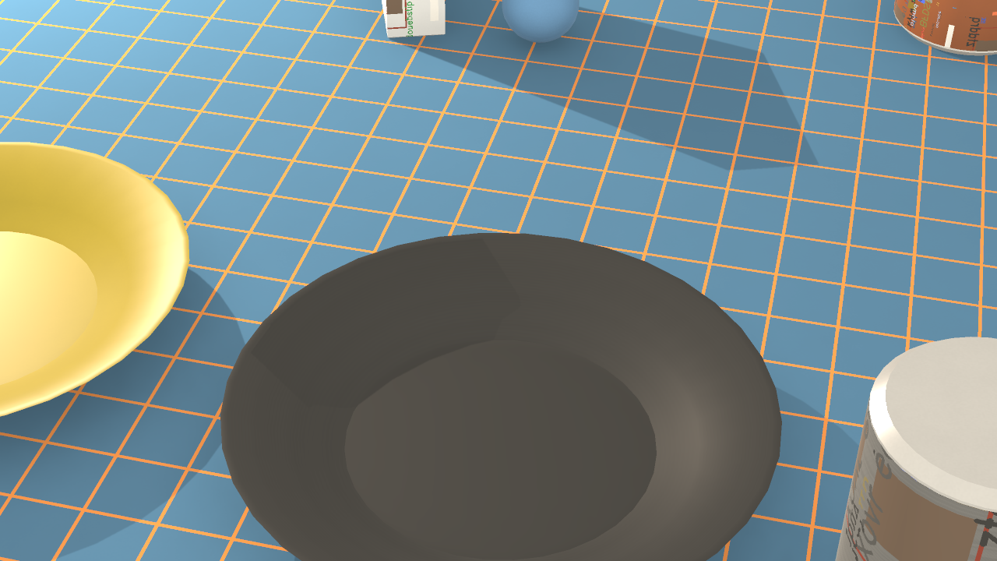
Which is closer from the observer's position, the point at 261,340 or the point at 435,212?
the point at 261,340

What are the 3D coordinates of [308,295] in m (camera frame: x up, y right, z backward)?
(-0.006, -0.075, -0.655)

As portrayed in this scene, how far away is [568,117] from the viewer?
31.53 inches

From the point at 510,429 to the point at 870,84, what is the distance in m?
0.31

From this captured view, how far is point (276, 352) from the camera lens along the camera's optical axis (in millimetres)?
633

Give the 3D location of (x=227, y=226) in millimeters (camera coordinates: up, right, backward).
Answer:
(24, -120, -729)

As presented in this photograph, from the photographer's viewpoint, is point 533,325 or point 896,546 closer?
point 896,546

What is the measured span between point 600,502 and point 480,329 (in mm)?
103

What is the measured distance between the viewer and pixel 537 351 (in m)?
0.66

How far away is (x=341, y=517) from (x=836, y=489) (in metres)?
0.18

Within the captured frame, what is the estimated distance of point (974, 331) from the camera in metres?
0.68

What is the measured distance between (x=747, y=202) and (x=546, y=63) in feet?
0.49

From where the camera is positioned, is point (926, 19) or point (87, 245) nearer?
point (87, 245)

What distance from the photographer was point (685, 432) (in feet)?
2.03

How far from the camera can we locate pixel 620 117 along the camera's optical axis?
801 millimetres

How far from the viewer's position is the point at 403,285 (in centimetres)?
67.1

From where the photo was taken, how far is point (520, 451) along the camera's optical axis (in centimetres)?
61.6
